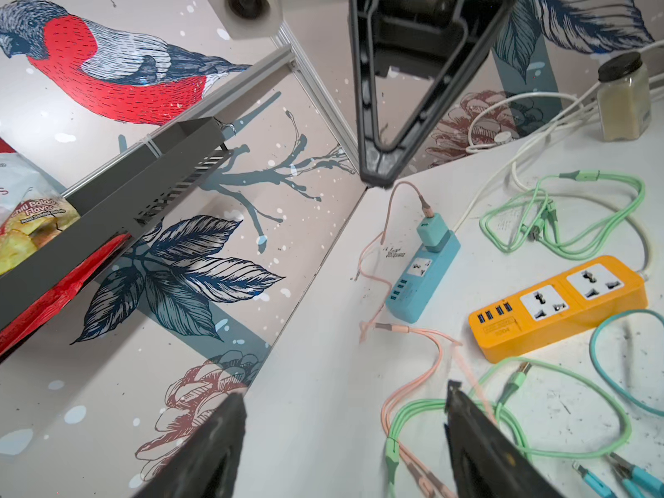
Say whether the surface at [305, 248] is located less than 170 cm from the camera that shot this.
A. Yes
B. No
A
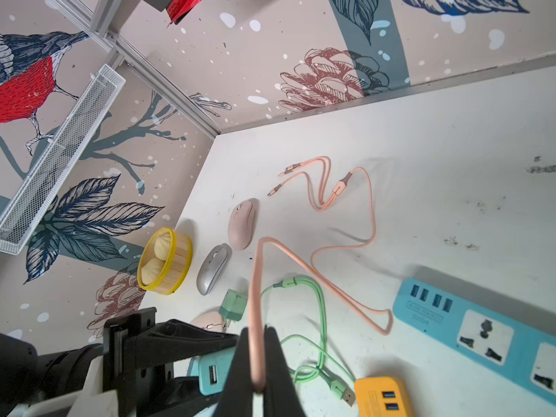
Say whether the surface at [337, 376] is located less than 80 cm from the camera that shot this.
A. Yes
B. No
A
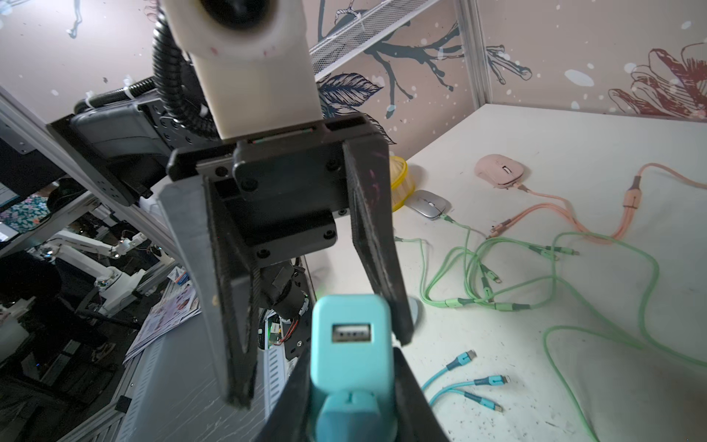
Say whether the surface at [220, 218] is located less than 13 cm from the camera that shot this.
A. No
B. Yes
B
